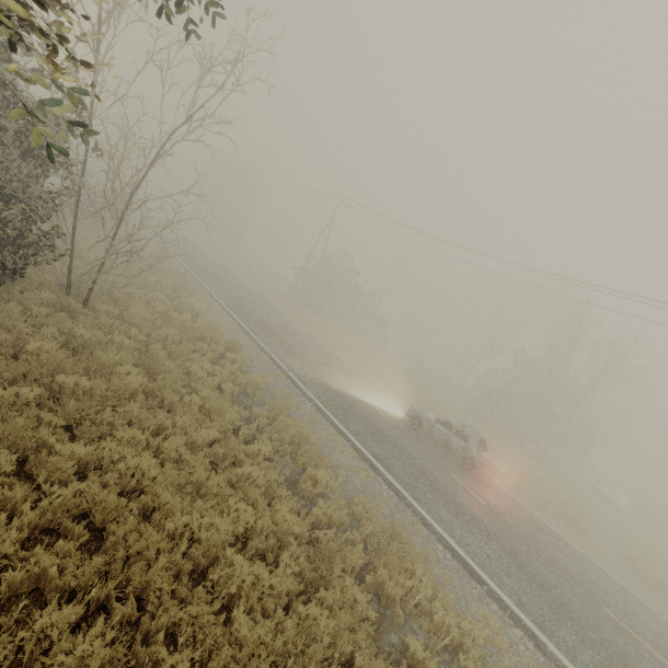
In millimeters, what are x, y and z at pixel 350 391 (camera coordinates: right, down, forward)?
(786, 2651, 16119)

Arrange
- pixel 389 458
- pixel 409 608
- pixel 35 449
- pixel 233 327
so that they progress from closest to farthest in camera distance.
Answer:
pixel 35 449
pixel 409 608
pixel 389 458
pixel 233 327

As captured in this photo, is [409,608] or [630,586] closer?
[409,608]

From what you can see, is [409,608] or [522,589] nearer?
[409,608]

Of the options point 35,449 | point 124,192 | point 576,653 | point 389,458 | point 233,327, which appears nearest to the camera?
point 35,449

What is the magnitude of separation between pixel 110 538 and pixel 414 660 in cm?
472

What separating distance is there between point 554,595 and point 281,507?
7338mm

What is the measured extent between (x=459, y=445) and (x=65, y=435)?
508 inches

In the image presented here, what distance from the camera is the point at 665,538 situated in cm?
2080

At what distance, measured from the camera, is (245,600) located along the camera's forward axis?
484 cm

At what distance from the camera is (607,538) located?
54.5 feet

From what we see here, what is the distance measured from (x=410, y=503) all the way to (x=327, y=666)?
5.15m

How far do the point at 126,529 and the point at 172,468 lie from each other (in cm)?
155

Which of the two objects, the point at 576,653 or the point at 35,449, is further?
the point at 576,653

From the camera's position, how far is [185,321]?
14313 mm

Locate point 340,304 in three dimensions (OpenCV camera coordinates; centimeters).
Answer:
(60, -285, 3450)

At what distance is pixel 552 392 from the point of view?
22.0 meters

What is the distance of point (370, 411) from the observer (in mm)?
14833

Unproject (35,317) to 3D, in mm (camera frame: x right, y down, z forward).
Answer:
(-7681, -434, 9074)

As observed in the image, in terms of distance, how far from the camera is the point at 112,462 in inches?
243
